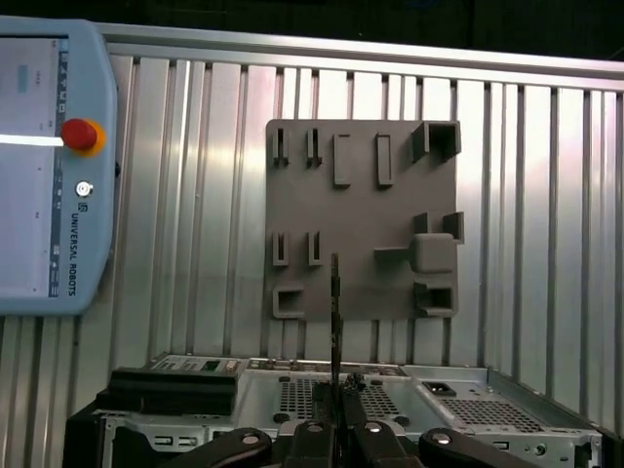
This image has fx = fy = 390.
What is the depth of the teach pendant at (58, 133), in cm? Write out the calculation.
Actual span ≈ 29.1 cm
Endpoints: (58, 19), (58, 314)
Apparent span = 314 - 19 = 295 px
Distance from the camera = focal length · actual span / apparent span = 390 · 29.1 / 295 = 38.5 cm
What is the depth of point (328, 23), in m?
1.229
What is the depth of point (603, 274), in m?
0.431
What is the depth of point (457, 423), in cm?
26.2
